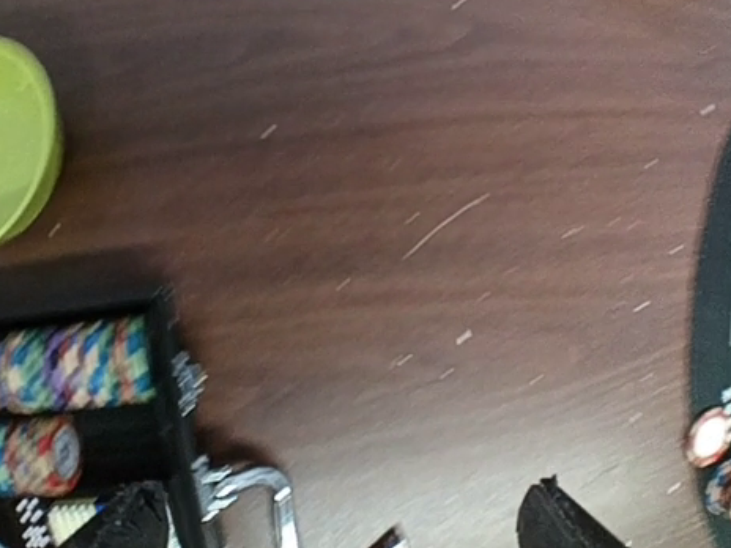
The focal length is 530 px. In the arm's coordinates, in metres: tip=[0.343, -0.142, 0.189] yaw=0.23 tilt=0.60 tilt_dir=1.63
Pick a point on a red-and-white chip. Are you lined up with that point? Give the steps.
Red-and-white chip: at (709, 436)
Spot straight below the gripper: (307, 397)
Error right in the image ≈ 0.268 m
Error up in the image ≈ -0.050 m
Image right, in the arm's axes = (cos(yaw), sin(yaw)) = (cos(0.23), sin(0.23)) = (0.974, 0.228)
Image up, in the arm's axes = (-sin(yaw), cos(yaw)) = (-0.228, 0.974)
Move = error right * image right + error up * image up = 0.268 * (0.974, 0.228) + (-0.050) * (-0.228, 0.974) = (0.272, 0.012) m
New position = tip + move = (0.343, -0.142) + (0.272, 0.012) = (0.615, -0.130) m
Length of the move = sqrt(0.272^2 + 0.012^2) = 0.272 m
Lined up (within 0.02 m)? 0.272 >= 0.02, so no
